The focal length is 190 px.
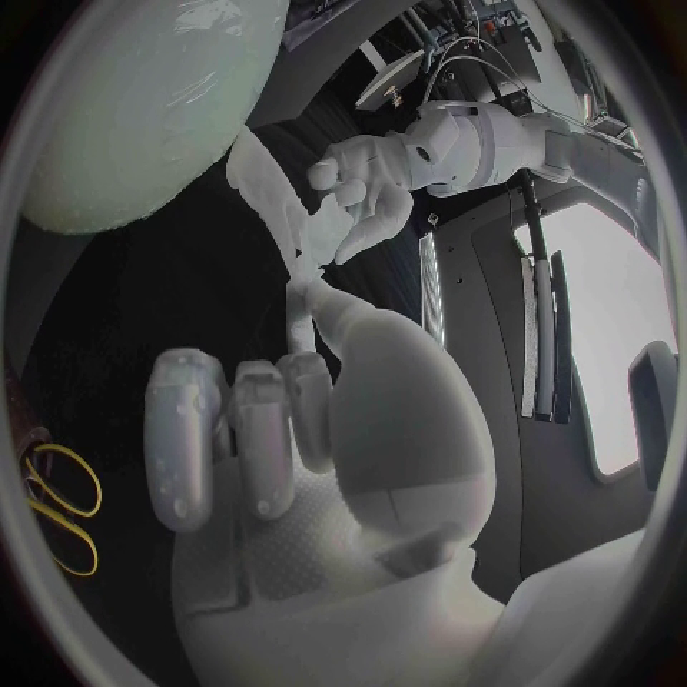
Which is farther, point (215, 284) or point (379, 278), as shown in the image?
point (379, 278)

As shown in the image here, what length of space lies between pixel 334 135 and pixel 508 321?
1983mm

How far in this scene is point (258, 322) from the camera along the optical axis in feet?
1.974

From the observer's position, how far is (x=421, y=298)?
83.34 inches

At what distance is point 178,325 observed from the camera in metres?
0.404

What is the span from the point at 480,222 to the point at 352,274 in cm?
203.7

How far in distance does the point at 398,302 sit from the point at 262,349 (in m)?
1.266

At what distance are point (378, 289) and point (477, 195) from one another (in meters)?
2.109

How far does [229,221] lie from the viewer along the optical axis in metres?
0.559

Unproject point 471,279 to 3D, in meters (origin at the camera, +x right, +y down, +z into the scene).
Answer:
(1.381, -0.525, 1.677)

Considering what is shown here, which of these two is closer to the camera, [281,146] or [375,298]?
[281,146]

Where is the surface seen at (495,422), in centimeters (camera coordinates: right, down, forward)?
(109.4, 44.5, 102.8)

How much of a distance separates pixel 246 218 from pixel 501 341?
1799 mm

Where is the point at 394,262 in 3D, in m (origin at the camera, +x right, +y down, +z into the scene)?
(0.514, -0.591, 1.665)

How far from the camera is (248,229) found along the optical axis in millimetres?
617

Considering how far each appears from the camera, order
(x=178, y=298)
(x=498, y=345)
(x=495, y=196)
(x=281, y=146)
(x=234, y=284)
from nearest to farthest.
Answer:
(x=178, y=298) < (x=234, y=284) < (x=281, y=146) < (x=498, y=345) < (x=495, y=196)

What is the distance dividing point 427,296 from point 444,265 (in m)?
0.416

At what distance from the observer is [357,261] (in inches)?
46.27

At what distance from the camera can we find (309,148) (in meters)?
1.025

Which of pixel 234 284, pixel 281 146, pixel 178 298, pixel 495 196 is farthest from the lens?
pixel 495 196

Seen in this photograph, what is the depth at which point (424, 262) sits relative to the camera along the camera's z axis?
235.7cm

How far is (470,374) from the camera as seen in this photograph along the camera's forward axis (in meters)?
1.332

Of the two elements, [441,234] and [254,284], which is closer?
[254,284]
